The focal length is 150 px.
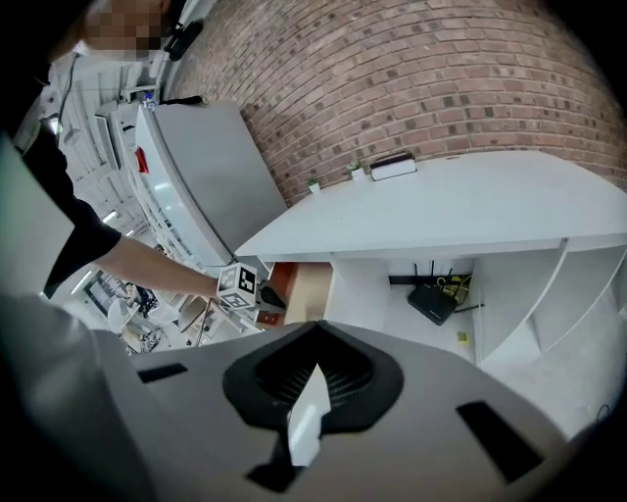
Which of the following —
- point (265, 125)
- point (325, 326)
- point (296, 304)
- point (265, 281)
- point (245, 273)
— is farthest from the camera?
point (265, 125)

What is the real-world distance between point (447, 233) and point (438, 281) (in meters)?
0.926

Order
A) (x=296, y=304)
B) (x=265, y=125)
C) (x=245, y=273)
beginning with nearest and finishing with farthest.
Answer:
1. (x=245, y=273)
2. (x=296, y=304)
3. (x=265, y=125)

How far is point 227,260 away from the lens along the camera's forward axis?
0.618 metres

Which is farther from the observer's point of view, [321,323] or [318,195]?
[318,195]

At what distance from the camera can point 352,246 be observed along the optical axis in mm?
232

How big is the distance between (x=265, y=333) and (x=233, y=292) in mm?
247

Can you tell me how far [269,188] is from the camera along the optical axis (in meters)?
0.855

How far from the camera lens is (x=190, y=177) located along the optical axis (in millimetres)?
476

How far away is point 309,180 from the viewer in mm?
821

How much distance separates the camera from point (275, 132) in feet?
2.384

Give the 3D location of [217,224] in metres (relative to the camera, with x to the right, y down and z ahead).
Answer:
(-0.437, -0.123, 0.587)

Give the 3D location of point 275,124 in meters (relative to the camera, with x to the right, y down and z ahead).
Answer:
(-0.235, -0.736, 0.690)

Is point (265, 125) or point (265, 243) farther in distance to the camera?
point (265, 125)

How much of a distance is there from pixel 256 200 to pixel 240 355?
83.5 cm

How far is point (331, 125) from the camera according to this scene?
60.1 centimetres

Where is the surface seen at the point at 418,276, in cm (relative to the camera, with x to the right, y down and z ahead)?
(68.0, 16.9, 87.2)

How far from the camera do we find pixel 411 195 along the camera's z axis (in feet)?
0.938

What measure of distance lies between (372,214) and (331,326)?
0.834 ft

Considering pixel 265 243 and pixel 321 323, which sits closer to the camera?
pixel 321 323

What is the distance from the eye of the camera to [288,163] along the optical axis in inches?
32.71

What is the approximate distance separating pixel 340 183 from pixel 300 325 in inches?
30.70

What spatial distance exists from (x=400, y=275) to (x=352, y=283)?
682 mm
